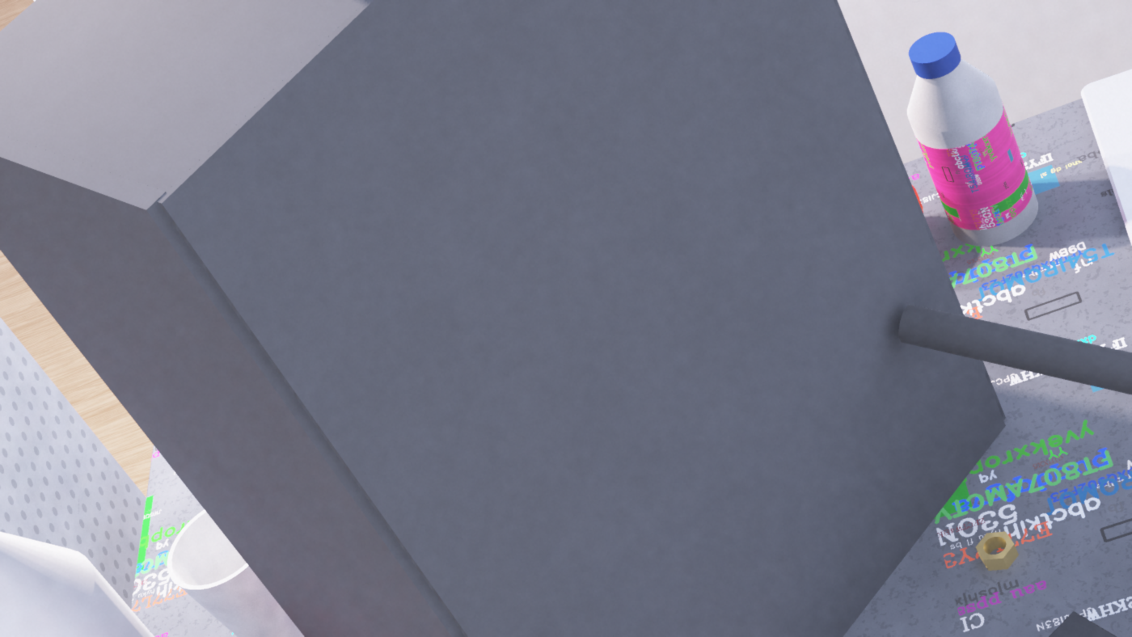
From the lens, the nut at 995,543 is about 3.9 ft away.
Taking depth into account, the nut at 995,543 and the bottle at 968,145 are 0.9 ft apart.
In the real scene, the point at 914,129 and the point at 1010,140 are separated by 0.2 ft, point to point.
Of the two, the point at 132,561 and the bottle at 968,145, the farther is the point at 132,561.
Between the point at 914,129 and the point at 514,356, the one closer to the camera is the point at 514,356.
The depth of the point at 186,527 is 4.5 ft.
Taking depth into account, the point at 514,356 and the point at 977,146 are 1.5 ft apart.
